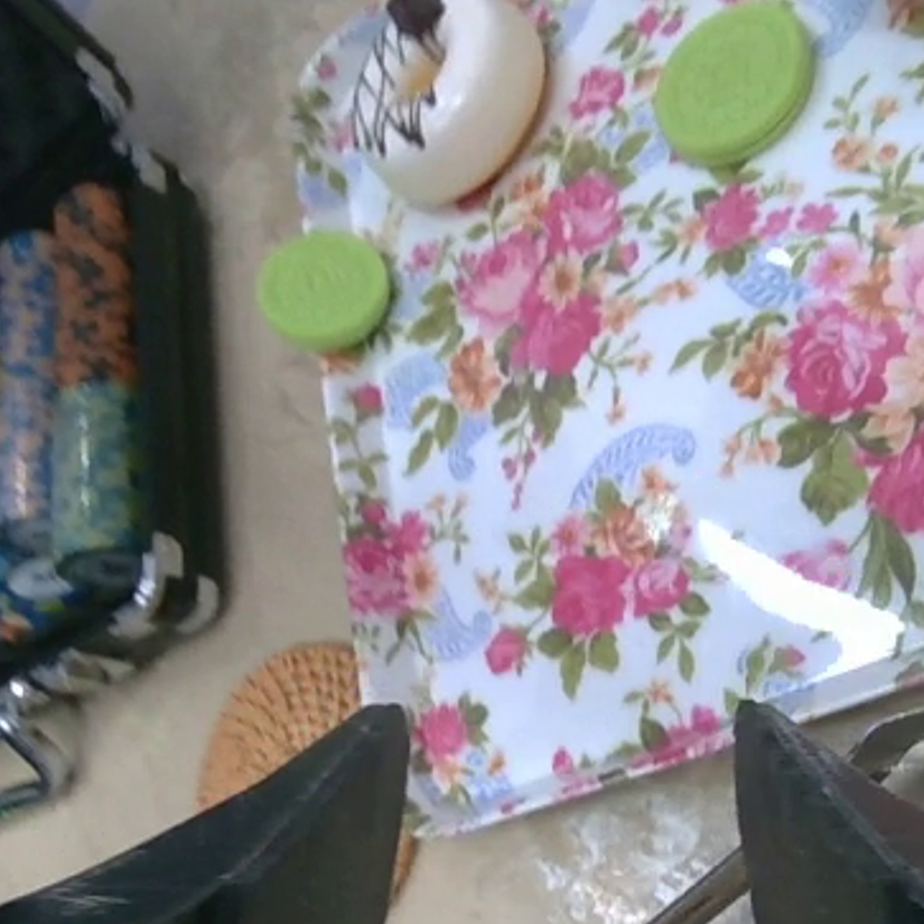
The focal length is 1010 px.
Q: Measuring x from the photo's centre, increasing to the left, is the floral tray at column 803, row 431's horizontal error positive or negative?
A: Negative
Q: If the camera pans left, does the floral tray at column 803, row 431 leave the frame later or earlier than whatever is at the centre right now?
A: Earlier
